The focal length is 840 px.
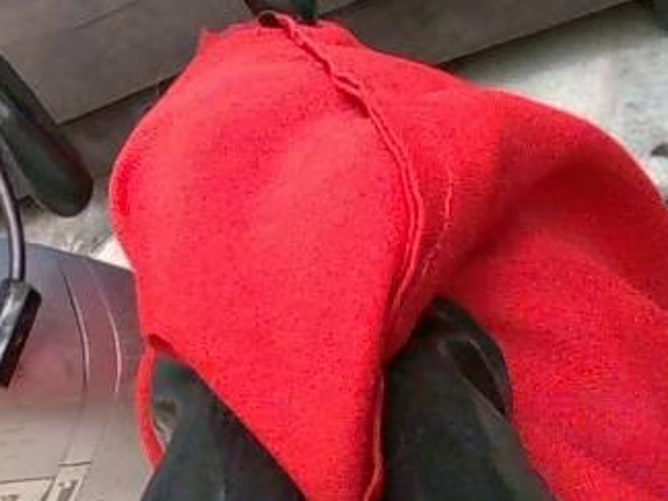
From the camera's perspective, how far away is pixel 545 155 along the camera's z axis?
0.381 feet

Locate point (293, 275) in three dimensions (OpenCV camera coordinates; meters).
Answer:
(-0.004, 0.002, 0.071)

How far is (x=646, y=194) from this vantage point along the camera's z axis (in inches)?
5.35

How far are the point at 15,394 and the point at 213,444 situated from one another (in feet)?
0.69

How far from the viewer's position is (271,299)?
0.230ft

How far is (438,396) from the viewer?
0.220 ft

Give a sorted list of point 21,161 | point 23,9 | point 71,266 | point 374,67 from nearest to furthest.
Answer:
point 374,67 → point 21,161 → point 71,266 → point 23,9

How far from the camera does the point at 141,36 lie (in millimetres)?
903

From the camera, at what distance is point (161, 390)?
7.0 cm

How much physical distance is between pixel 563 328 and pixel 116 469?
219 millimetres

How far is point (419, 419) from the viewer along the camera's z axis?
0.07 m

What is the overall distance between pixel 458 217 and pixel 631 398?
48 millimetres

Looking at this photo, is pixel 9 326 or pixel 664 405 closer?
pixel 664 405

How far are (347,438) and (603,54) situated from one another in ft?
3.21

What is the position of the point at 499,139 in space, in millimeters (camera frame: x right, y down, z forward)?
(19, -13, 102)

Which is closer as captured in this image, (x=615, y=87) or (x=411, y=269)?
(x=411, y=269)

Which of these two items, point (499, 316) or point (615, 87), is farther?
point (615, 87)

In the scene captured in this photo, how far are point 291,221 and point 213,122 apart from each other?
0.02 m

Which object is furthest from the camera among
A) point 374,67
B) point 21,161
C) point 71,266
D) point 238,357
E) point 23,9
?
point 23,9

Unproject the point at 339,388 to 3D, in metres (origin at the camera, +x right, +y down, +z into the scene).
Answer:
(0.000, 0.010, 0.063)

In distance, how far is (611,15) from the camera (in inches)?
38.95

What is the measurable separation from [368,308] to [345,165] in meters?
0.02

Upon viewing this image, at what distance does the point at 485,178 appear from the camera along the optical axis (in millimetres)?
94
